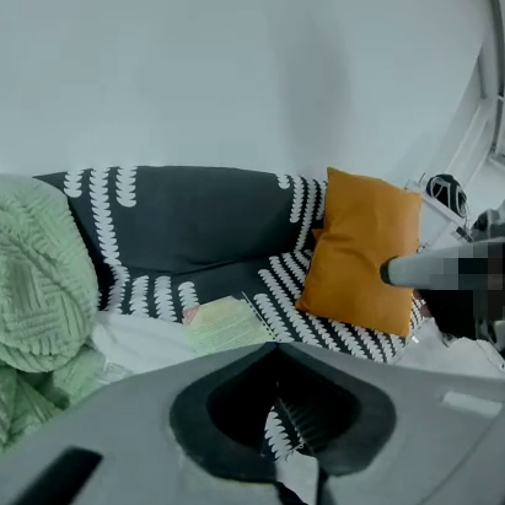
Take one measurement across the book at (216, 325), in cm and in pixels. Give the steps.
Physical size ~ 17.0 cm
Edge pixels: (187, 331), (259, 317)
Apparent size = sqrt((259 - 187)**2 + (331 - 317)**2) = 73 px
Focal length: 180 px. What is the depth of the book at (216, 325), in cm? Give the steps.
Depth = focal length * physical size / apparent size = 180 * 17.0 / 73 = 41.9 cm
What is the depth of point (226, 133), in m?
0.455
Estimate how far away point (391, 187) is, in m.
0.556
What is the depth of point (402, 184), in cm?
118.0
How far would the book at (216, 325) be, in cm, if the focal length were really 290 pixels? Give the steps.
Depth = focal length * physical size / apparent size = 290 * 17.0 / 73 = 67.5 cm
